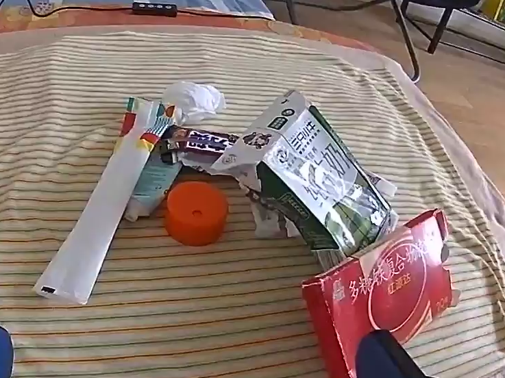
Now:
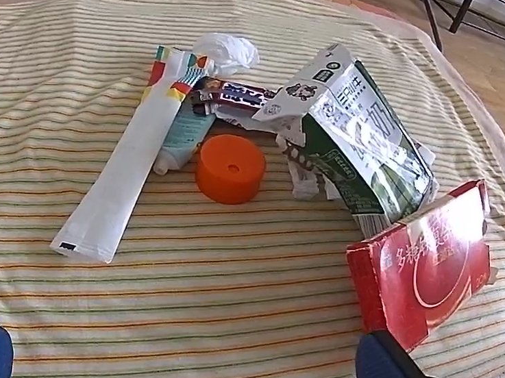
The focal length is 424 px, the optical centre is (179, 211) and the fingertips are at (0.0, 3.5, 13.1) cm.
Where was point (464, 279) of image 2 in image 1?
[423, 304]
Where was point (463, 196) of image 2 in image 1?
[420, 226]
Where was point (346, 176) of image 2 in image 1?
[300, 216]
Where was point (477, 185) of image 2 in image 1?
[435, 214]
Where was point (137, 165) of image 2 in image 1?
[109, 213]
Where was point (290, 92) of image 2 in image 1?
[246, 141]
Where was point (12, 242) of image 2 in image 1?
out of view
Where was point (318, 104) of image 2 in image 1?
[272, 151]
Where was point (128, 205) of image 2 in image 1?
[101, 250]
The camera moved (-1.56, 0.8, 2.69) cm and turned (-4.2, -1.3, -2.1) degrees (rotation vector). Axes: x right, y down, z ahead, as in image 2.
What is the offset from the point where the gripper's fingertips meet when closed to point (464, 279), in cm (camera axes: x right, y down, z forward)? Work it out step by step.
In image 1: (423, 304)
Lens distortion: too large to triangulate
Depth ≈ 24.7 cm
Right of the camera ≈ 20.2 cm
Down from the camera ≈ 4.9 cm
Offset = (right, down, depth) - fingertips = (20.2, 4.9, 24.7) - (0.0, 3.5, 13.1) = (20.2, 1.4, 11.6) cm
Between the fingers? no
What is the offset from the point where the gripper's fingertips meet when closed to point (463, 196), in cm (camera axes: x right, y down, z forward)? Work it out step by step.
In image 1: (420, 226)
Lens distortion: too large to triangulate
Depth ≈ 25.3 cm
Right of the camera ≈ 20.3 cm
Down from the camera ≈ -1.0 cm
Offset = (right, down, depth) - fingertips = (20.3, -1.0, 25.3) - (0.0, 3.5, 13.1) = (20.3, -4.5, 12.2) cm
Between the fingers? no
